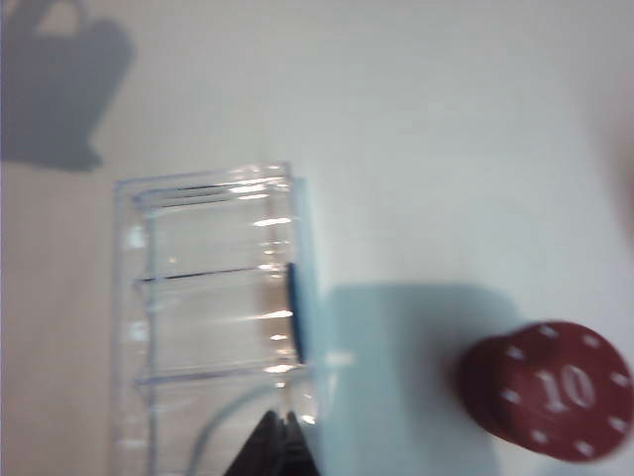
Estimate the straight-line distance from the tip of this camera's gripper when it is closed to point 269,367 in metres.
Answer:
0.096

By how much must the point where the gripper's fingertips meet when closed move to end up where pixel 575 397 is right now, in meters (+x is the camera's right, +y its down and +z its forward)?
(0.082, 0.009, 0.035)

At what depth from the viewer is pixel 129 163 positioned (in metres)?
0.222

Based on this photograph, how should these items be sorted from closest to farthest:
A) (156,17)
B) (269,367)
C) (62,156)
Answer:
(269,367) < (62,156) < (156,17)

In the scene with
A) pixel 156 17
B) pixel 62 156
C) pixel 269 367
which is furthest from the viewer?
pixel 156 17

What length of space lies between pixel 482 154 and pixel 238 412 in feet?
0.520

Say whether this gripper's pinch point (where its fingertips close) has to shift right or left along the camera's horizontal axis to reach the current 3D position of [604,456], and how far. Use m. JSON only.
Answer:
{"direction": "right", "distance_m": 0.088}

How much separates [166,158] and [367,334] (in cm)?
12.8

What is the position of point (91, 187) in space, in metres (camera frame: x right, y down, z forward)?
(-0.112, -0.024, 0.219)

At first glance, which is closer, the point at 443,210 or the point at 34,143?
the point at 443,210

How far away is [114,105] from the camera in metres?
0.233

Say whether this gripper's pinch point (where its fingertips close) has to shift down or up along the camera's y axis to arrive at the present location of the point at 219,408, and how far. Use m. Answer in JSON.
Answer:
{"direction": "down", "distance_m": 0.033}

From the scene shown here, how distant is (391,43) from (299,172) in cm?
8.6

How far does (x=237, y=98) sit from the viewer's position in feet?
0.755

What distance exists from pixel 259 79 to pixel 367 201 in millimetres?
87

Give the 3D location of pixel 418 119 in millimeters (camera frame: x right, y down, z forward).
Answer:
(47, -57, 220)

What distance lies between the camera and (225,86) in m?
0.233

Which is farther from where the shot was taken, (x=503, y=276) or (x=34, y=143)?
(x=34, y=143)

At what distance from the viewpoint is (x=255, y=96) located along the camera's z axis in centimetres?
23.0

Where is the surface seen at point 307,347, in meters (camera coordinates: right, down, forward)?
(-0.006, 0.047, 0.191)

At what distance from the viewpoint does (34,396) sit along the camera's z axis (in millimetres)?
191

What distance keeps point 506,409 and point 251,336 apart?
0.342ft

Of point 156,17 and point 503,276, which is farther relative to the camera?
point 156,17

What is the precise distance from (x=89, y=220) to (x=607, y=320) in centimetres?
23.4

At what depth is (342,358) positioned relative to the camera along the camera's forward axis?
0.620 feet

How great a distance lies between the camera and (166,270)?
205 mm

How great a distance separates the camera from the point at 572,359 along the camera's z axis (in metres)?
0.134
